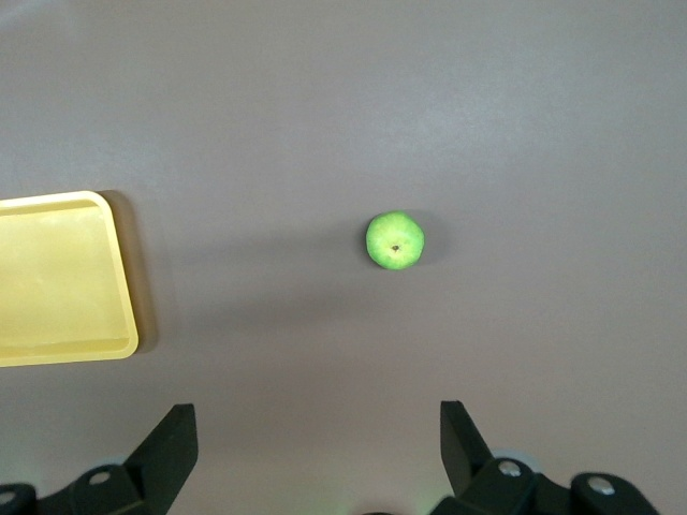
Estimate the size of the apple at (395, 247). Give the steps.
Actual span ≈ 7.8 cm
Edge pixels: (395, 210), (395, 269)
Span in the image = 269 − 210 = 59 px
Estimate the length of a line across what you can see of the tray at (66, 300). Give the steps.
Actual span ≈ 26.4 cm
Edge pixels: (58, 194), (69, 361)
Span in the image = √((69 − 58)² + (361 − 194)²) = 167 px
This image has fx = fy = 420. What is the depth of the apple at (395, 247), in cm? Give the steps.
Distance = focal length × actual span / span in the image = 420 × 7.8 / 59 = 55.5 cm
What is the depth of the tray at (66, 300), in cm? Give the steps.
Distance = focal length × actual span / span in the image = 420 × 26.4 / 167 = 66.4 cm
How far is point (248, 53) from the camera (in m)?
0.565
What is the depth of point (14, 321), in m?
0.679
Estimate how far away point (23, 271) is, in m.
0.661
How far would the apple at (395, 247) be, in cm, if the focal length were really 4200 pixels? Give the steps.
Distance = focal length × actual span / span in the image = 4200 × 7.8 / 59 = 555.3 cm
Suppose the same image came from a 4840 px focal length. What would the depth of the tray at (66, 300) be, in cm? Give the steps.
Distance = focal length × actual span / span in the image = 4840 × 26.4 / 167 = 765.1 cm
